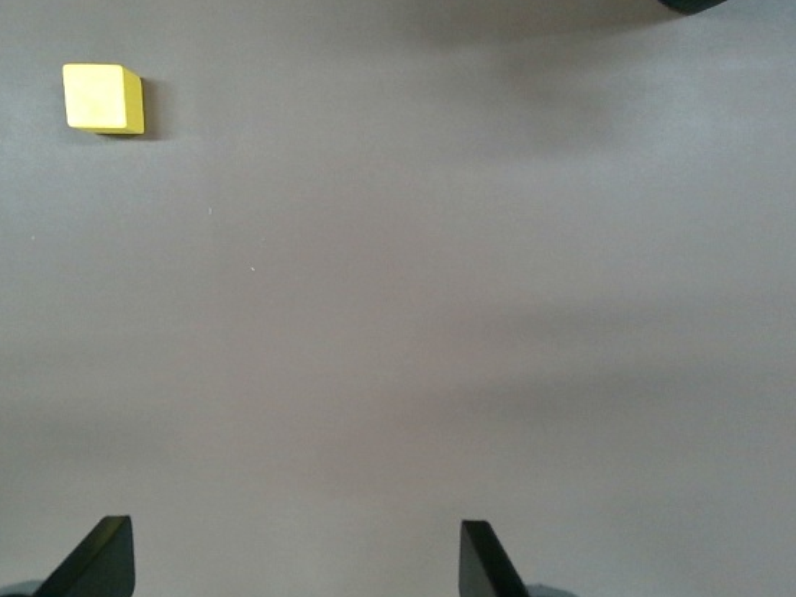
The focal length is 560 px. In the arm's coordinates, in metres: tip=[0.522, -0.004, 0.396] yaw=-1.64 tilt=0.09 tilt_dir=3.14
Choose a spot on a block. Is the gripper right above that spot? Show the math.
Block: pixel (102, 98)
Spot straight below the gripper: (321, 308)
Offset right in the image ≈ -0.176 m
Offset up in the image ≈ 0.189 m
Image right, in the arm's axes = (cos(yaw), sin(yaw)) = (cos(-1.64), sin(-1.64)) = (-0.069, -0.998)
Image up, in the arm's axes = (-sin(yaw), cos(yaw)) = (0.998, -0.069)
Move = offset right × image right + offset up × image up = -0.176 × (-0.069, -0.998) + 0.189 × (0.998, -0.069) = (0.201, 0.163) m
New position = tip + move = (0.522, -0.004) + (0.201, 0.163) = (0.723, 0.159) m
Length of the move = √(0.201² + 0.163²) = 0.259 m
Lined up (within 0.02 m)? 0.259 ≥ 0.02, so no
